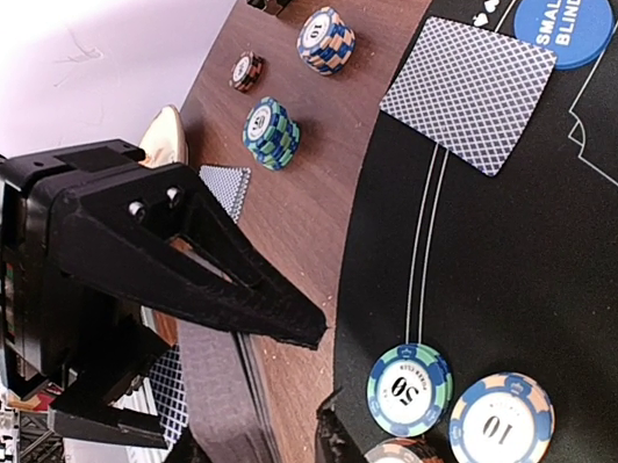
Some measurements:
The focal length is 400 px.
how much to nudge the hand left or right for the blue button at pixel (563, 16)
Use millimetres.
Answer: right by 129 mm
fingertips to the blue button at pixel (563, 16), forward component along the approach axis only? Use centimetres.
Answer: 8 cm
